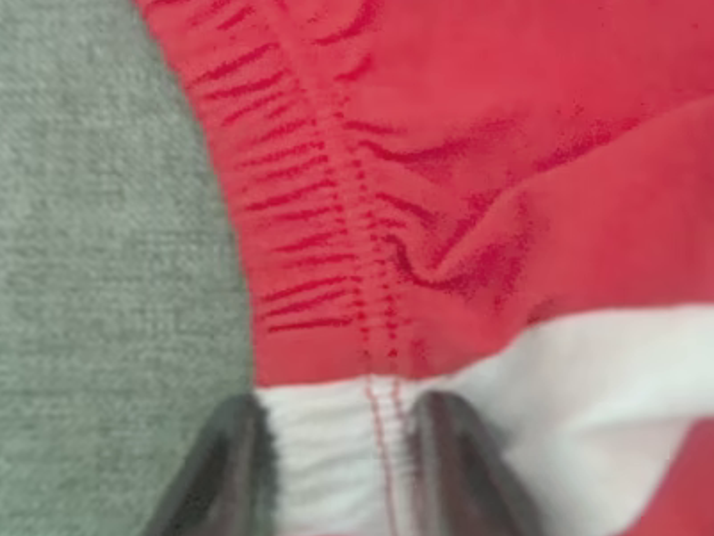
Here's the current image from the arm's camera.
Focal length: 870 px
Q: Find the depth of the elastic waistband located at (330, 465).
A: 10.1 cm
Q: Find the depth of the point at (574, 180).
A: 11.0 cm
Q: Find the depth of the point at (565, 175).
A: 11.0 cm
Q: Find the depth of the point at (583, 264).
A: 10.6 cm
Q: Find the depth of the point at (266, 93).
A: 11.4 cm
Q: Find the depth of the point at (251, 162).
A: 11.2 cm
